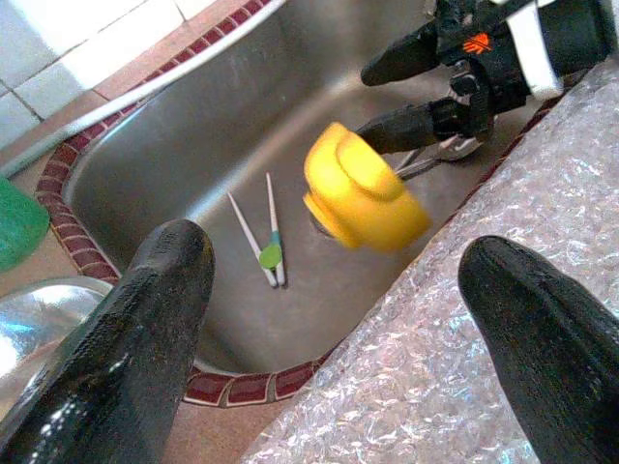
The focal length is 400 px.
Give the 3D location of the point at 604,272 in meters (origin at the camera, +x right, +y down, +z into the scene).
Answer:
(0.098, 0.013, 0.132)

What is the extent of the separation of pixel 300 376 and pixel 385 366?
4.4 centimetres

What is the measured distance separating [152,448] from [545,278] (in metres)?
0.079

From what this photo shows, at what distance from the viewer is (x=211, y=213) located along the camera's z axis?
1.497 feet

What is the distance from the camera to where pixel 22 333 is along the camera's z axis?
0.196m

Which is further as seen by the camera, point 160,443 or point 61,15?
point 61,15

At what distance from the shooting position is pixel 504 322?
3.27 inches

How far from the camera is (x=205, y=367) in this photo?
0.625ft

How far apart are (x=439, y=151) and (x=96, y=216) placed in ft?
1.121

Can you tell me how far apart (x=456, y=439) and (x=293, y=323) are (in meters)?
0.246

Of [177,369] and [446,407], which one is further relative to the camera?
[446,407]

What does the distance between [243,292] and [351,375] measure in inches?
10.35

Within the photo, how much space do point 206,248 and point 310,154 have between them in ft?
0.548

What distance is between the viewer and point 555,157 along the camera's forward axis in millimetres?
163

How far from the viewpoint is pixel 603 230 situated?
5.49 inches

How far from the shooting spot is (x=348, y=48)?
0.492m

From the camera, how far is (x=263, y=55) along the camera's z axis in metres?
0.433

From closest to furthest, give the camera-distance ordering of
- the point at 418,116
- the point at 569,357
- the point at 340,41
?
the point at 569,357 < the point at 418,116 < the point at 340,41

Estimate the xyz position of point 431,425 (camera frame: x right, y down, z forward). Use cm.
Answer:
(3.6, 6.0, 12.1)

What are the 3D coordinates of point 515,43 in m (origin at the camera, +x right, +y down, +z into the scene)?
(0.098, -0.092, 0.189)

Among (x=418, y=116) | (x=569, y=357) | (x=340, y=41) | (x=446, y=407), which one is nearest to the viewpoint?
(x=569, y=357)

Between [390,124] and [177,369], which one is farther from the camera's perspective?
[390,124]

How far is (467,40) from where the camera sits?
0.204 meters
